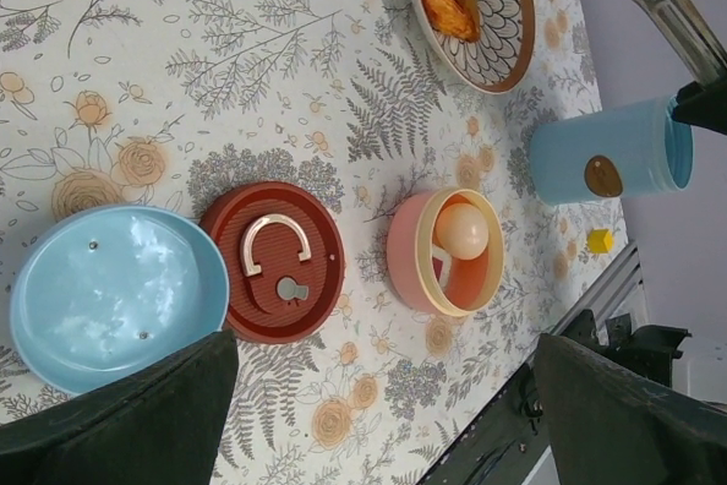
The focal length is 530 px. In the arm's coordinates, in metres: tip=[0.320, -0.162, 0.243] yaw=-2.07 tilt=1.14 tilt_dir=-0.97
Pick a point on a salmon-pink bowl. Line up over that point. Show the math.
Salmon-pink bowl: pixel (419, 293)
Where the gripper would land: (122, 330)
Offset right in the image ≈ 0.227 m
Offset up in the image ≈ 0.029 m
Image right, in the arm's axes = (cos(yaw), sin(yaw)) = (cos(-2.07), sin(-2.07)) = (-0.479, -0.878)
Image up, in the arm's axes = (-sin(yaw), cos(yaw)) = (0.878, -0.479)
Move = offset right × image right + offset up × image up = 0.227 × (-0.479, -0.878) + 0.029 × (0.878, -0.479) = (-0.083, -0.213) m
Goal = tip + move = (0.320, -0.162) + (-0.083, -0.213) = (0.237, -0.375) m
Distance to move = √((-0.083)² + (-0.213)²) = 0.229 m
Already lined up (within 0.02 m)? 0.229 ≥ 0.02, so no
